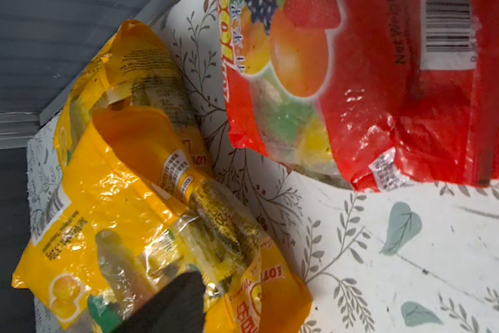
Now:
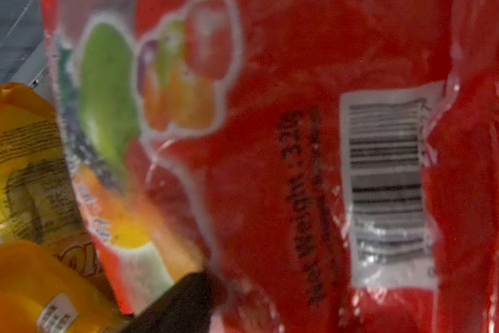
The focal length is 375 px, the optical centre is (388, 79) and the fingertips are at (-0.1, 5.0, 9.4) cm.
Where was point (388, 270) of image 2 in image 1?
[445, 56]
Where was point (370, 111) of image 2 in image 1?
out of view
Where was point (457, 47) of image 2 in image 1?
out of view
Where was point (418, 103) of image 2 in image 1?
out of view
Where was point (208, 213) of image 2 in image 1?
[347, 0]
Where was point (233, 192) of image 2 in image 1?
out of view
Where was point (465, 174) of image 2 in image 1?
out of view
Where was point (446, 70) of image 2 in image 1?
out of view
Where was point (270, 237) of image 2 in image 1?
[376, 20]
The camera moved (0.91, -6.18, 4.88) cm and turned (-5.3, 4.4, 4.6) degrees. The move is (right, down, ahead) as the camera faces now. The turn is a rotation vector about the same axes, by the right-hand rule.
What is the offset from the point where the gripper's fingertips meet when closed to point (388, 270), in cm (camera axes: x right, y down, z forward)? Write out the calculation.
Match in image 1: (445, 56)
Lens distortion: small
Corrected for the turn = (445, 56) rotated by (5.3, -4.4, -4.6) degrees = (413, 18)
Shift in y = 18 - 270 = -252 px
Pixels from centre = 18 - 79 = -61 px
Depth = (focal length * move down - pixels from centre * move ahead) / shift = (375 * (-6.18) - (-61) * 4.88) / (-252) = (-2317.5 - (-297.68)) / (-252) = -2019.82 / (-252) = 8.0 cm
Right of the camera: about 0.0 cm
Down from the camera: about 3.8 cm
Offset = (right, down, depth) - fingertips = (0.0, 3.8, 8.0) - (-0.1, 5.0, 9.4) = (0.1, -1.2, -1.4) cm
Would closing now pinch that exact spot? maybe
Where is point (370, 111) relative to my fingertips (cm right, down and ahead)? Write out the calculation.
Match in image 1: out of view, so can't triangulate
Estimated depth: about 8.0 cm
Right of the camera = (x - centre x) * depth / focal length = (370 - 388) * 8.0 / 375 = -0.4 cm
Down from the camera = (y - centre y) * depth / focal length = (111 - 79) * 8.0 / 375 = 0.7 cm
Offset = (right, down, depth) - fingertips = (-0.4, 0.7, 8.0) - (-0.1, 5.0, 9.4) = (-0.3, -4.3, -1.4) cm
Would closing now pinch that exact spot? no
